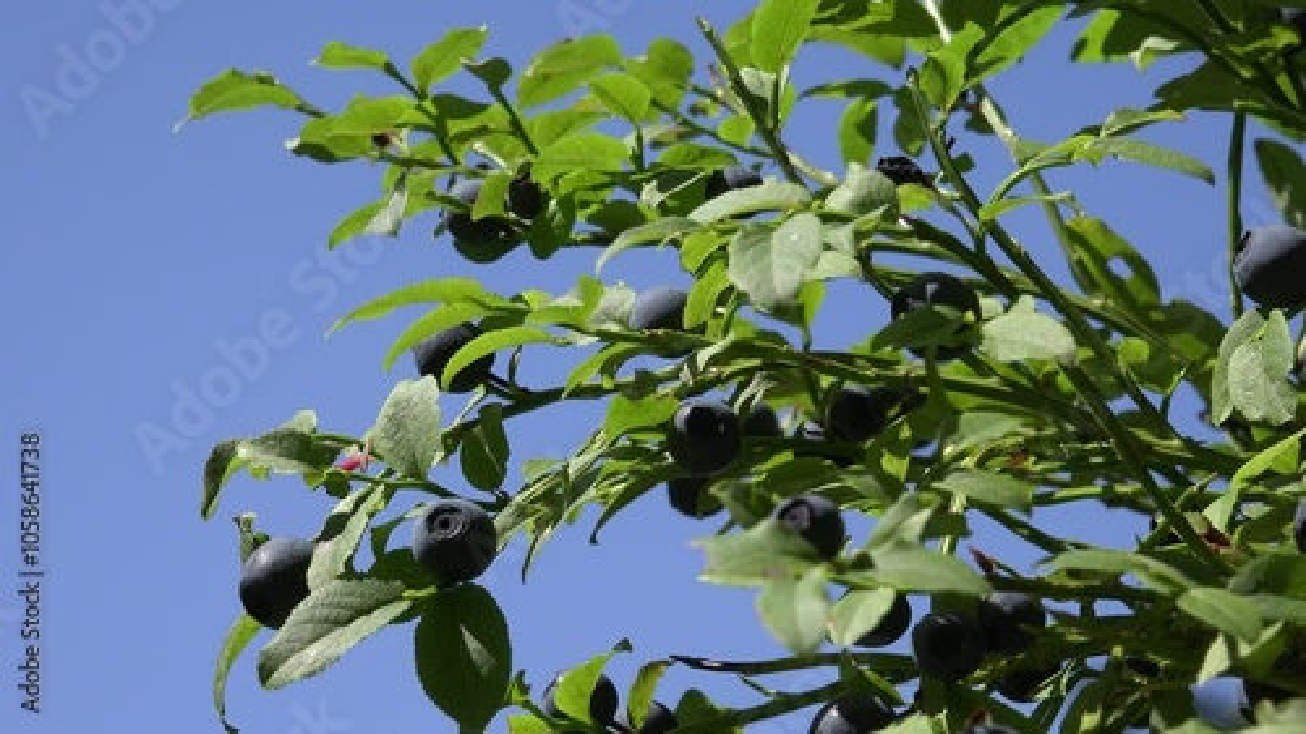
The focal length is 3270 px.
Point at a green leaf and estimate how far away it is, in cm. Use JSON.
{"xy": [427, 296], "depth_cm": 32.9}
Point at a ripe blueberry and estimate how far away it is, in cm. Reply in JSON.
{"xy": [939, 296], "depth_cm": 30.6}
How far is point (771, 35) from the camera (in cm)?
33.5
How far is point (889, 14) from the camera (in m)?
0.385
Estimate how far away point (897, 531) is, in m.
0.264
